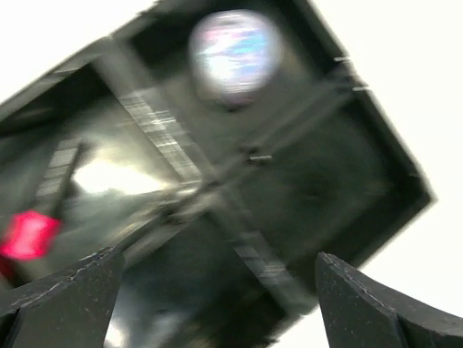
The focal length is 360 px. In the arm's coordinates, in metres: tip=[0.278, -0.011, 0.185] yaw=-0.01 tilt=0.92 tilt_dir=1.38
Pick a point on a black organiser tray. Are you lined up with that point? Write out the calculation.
Black organiser tray: at (222, 203)
Where the gripper would land if lowered vertically: (179, 240)
Error right in the image ~ 0.023 m
Error up in the image ~ 0.028 m
Image right, in the arm's axes = (cos(yaw), sin(yaw)) = (cos(-0.01), sin(-0.01)) = (1.000, -0.010)
Image up, in the arm's axes = (-sin(yaw), cos(yaw)) = (0.010, 1.000)
Move = error right * image right + error up * image up = 0.023 * (1.000, -0.010) + 0.028 * (0.010, 1.000) = (0.023, 0.028) m
Target = tip + move = (0.278, -0.011) + (0.023, 0.028) = (0.301, 0.017) m
Length of the move = sqrt(0.023**2 + 0.028**2) = 0.036 m
Lined up (within 0.02 m)? 0.036 >= 0.02, so no
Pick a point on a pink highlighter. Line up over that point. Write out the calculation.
Pink highlighter: at (34, 228)
Where the gripper would land if lowered vertically: (179, 240)
Error right in the image ~ -0.115 m
Error up in the image ~ 0.010 m
Image right, in the arm's axes = (cos(yaw), sin(yaw)) = (cos(-0.01), sin(-0.01)) = (1.000, -0.010)
Image up, in the arm's axes = (-sin(yaw), cos(yaw)) = (0.010, 1.000)
Move = error right * image right + error up * image up = -0.115 * (1.000, -0.010) + 0.010 * (0.010, 1.000) = (-0.115, 0.011) m
Target = tip + move = (0.278, -0.011) + (-0.115, 0.011) = (0.163, 0.000) m
Length of the move = sqrt((-0.115)**2 + 0.011**2) = 0.116 m
Already lined up (within 0.02 m)? 0.116 >= 0.02, so no
